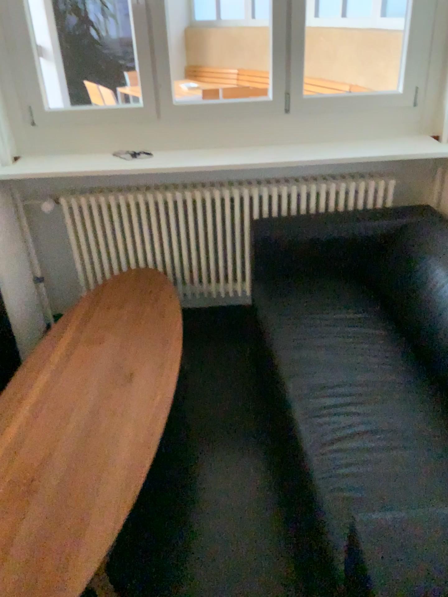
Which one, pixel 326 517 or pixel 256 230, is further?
pixel 256 230

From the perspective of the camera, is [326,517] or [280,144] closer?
[326,517]

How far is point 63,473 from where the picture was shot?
1395mm

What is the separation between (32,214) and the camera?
2.51 meters

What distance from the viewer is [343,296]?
84.6 inches

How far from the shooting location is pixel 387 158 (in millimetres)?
2199

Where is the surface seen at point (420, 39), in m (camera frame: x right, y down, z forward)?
(0.95, -1.22, 2.41)

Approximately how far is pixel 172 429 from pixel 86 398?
1.71 feet

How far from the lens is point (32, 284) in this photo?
2.47 metres

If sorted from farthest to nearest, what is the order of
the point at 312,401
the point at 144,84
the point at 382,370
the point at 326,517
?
the point at 144,84 → the point at 382,370 → the point at 312,401 → the point at 326,517

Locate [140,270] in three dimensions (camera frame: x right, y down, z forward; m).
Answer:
(-0.41, -0.11, 2.49)

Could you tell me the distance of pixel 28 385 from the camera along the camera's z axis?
5.72 feet

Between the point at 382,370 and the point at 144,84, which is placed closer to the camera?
the point at 382,370

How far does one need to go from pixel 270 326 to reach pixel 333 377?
0.42 m

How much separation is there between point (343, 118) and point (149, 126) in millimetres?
956

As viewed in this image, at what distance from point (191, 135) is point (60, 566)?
6.41 ft

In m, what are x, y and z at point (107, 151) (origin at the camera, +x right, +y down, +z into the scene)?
(-0.58, -0.70, 2.50)

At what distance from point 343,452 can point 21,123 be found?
2.13 meters

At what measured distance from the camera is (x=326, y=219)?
2.32 metres

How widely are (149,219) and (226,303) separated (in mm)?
628

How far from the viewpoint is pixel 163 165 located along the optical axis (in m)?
2.34

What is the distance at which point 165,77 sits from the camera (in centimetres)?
232

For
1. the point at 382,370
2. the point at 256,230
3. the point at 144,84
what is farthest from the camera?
the point at 144,84
